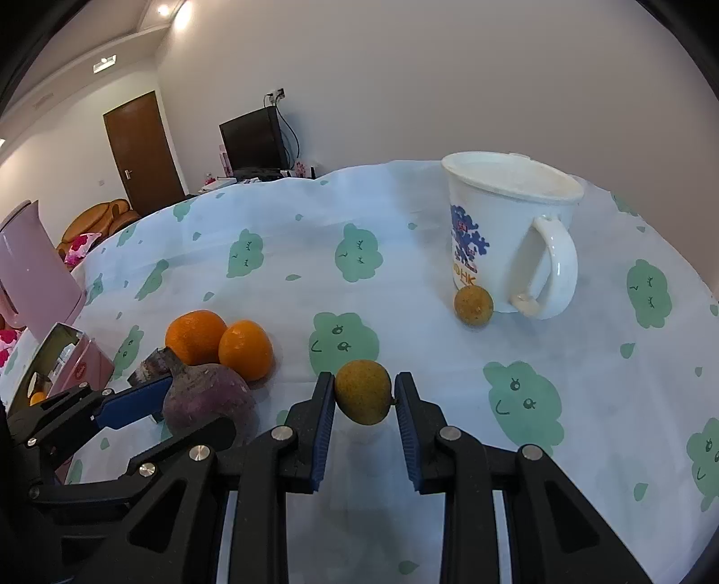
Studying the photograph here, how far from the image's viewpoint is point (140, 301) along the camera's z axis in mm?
253

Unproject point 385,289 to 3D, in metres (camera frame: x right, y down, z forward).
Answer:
(0.018, -0.015, 0.216)

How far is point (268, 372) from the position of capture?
16.8 cm

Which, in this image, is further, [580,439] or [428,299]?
[428,299]

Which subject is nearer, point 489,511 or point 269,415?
point 489,511

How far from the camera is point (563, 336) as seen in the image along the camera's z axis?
0.513ft

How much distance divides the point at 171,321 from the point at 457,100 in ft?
3.804

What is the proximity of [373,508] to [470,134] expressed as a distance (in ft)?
3.871

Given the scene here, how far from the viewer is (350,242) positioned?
262mm

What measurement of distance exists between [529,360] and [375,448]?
10.8 cm

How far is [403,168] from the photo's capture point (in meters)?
0.265

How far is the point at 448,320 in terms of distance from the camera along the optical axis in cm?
18.3

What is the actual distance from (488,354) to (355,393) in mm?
97

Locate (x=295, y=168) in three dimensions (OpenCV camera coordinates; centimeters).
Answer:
(-41.3, -86.0, 150.8)

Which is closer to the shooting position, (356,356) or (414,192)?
(356,356)

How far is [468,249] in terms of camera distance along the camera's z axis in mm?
169

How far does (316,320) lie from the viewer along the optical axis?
0.195 meters

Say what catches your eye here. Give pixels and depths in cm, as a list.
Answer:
- small yellow-brown round fruit (363,397): 10.6 cm
